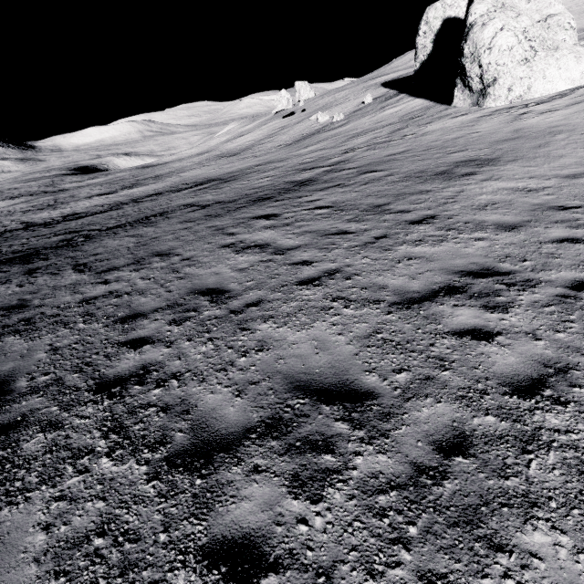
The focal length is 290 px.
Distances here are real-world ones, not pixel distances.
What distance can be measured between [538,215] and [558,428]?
6611mm

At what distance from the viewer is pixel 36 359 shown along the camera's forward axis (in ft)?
18.2

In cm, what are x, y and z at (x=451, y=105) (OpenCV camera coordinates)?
(1227, -1438, 2250)

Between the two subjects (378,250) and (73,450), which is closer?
(73,450)

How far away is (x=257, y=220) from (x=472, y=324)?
865 cm

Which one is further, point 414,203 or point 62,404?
point 414,203

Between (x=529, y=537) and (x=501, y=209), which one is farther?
(x=501, y=209)

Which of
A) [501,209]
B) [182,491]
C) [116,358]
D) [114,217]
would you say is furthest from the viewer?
[114,217]

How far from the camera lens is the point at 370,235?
26.7 feet

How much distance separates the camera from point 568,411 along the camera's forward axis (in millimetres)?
3217

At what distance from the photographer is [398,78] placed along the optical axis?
4925 centimetres

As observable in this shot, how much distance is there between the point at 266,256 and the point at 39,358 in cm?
536

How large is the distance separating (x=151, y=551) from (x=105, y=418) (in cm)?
201

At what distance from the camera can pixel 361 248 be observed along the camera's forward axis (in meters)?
7.55

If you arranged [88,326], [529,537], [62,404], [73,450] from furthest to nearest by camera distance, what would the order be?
1. [88,326]
2. [62,404]
3. [73,450]
4. [529,537]

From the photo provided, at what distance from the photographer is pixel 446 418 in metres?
3.34

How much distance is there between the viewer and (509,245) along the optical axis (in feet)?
21.4

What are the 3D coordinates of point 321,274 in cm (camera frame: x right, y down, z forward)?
(68, -41, 672)

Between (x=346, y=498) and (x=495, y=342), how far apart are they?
3.10m

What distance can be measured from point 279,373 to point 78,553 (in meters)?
2.70

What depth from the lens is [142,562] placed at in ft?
8.45

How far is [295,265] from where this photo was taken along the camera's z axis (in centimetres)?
735

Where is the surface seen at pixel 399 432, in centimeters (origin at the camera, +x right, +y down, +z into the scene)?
(121, 157, 328)
